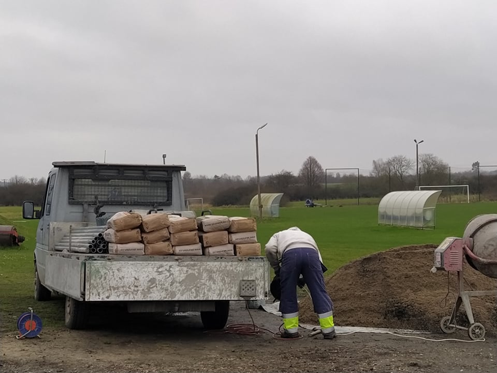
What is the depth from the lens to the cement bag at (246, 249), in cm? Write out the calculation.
Edge pixels: (235, 250), (261, 249)
Real size across the line of sight ≈ 33.0 cm
Size in the image = √((261 − 235)² + (250 − 249)²) = 26 px
Focal length ≈ 690 px
Depth = focal length × real size ÷ size in the image = 690 × 33.0 ÷ 26 = 875.8 cm
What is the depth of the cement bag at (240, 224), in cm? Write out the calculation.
Edge pixels: (229, 226), (256, 226)
Real size across the line of sight ≈ 34.7 cm
Size in the image = 256 − 229 = 27 px
Depth = focal length × real size ÷ size in the image = 690 × 34.7 ÷ 27 = 886.8 cm
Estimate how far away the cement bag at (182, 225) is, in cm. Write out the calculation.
Edge pixels: (168, 226), (197, 228)
Real size across the line of sight ≈ 36.2 cm
Size in the image = √((197 − 168)² + (228 − 226)²) = 29 px
Depth = focal length × real size ÷ size in the image = 690 × 36.2 ÷ 29 = 861.3 cm
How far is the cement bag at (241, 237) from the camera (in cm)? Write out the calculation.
Edge pixels: (228, 239), (256, 237)
Real size across the line of sight ≈ 36.1 cm
Size in the image = √((256 − 228)² + (239 − 237)²) = 28 px
Depth = focal length × real size ÷ size in the image = 690 × 36.1 ÷ 28 = 889.6 cm
